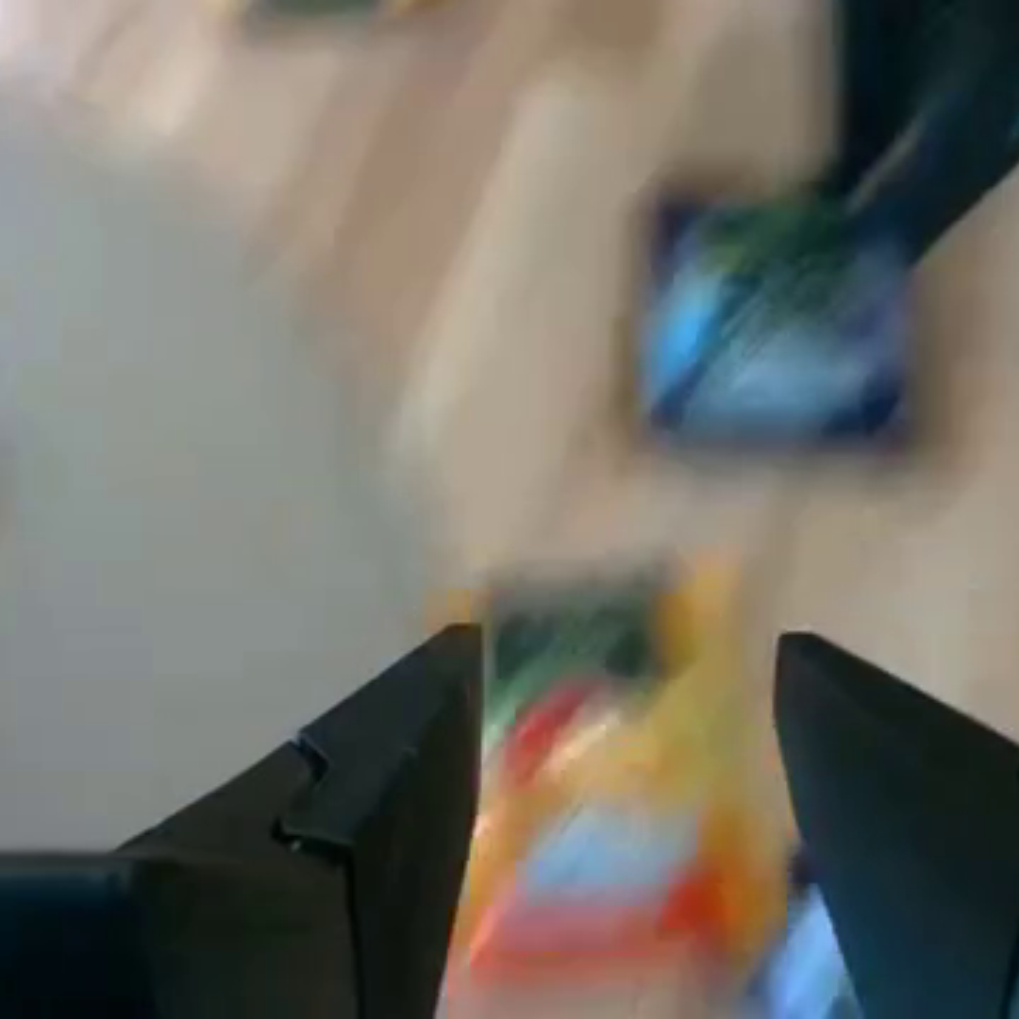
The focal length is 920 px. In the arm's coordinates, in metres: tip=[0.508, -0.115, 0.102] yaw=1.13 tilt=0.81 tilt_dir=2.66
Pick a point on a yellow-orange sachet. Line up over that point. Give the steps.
Yellow-orange sachet: pixel (607, 808)
Going straight down, the gripper lands at: (605, 795)
Gap right in the image ≈ 0.000 m
Gap up in the image ≈ -0.002 m
Image right, in the arm's axes = (cos(yaw), sin(yaw)) = (cos(1.13), sin(1.13)) = (0.427, 0.904)
Image up, in the arm's axes = (-sin(yaw), cos(yaw)) = (-0.904, 0.427)
Move = gap right × image right + gap up × image up = 0.000 × (0.427, 0.904) + (-0.002) × (-0.904, 0.427) = (0.002, -0.001) m
New position = tip + move = (0.508, -0.115) + (0.002, -0.001) = (0.510, -0.116) m
Length of the move = √(0.002² + (-0.001)²) = 0.002 m
Already lined up (within 0.02 m)? 0.002 < 0.02, so yes
